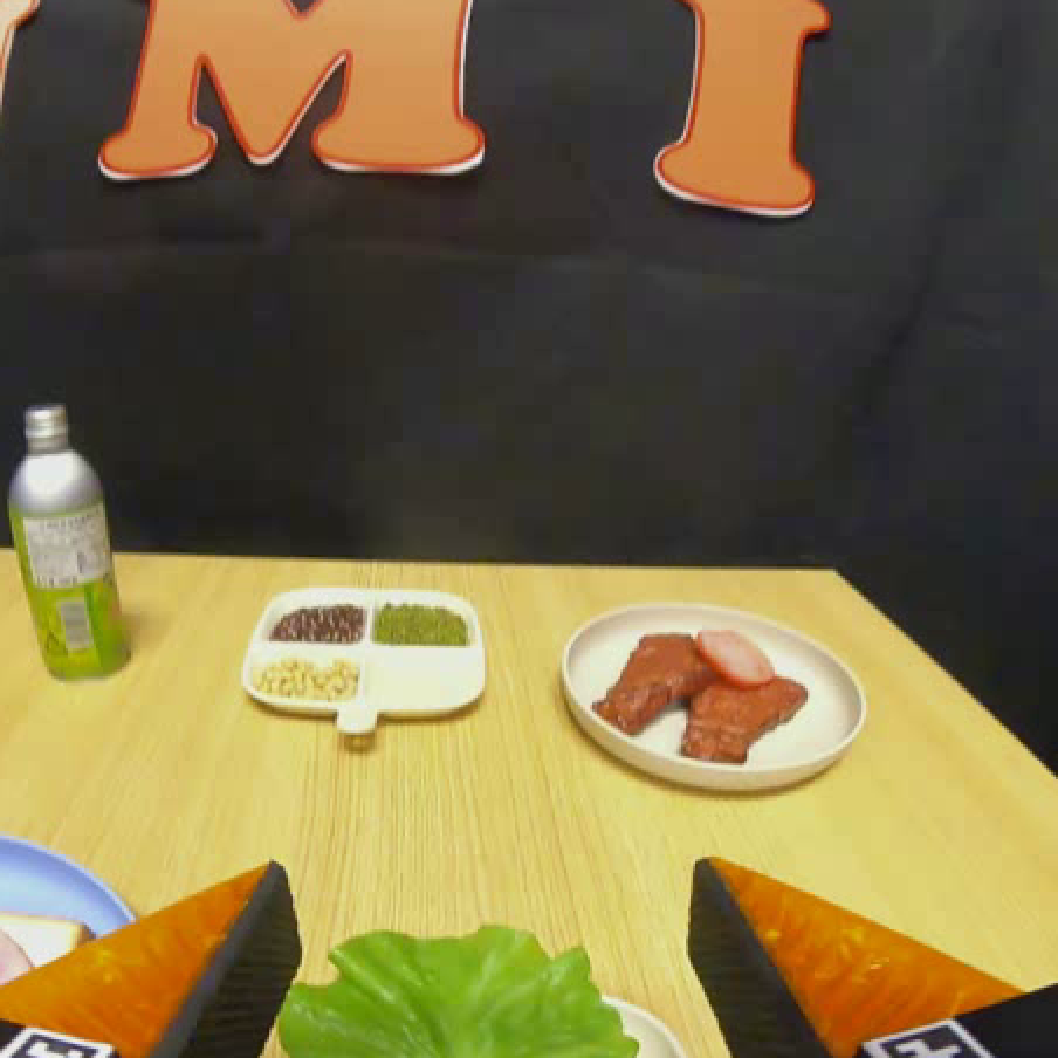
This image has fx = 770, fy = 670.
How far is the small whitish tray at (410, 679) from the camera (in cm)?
51.1
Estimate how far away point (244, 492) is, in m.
0.729
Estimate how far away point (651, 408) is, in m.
0.699
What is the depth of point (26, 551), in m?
0.411
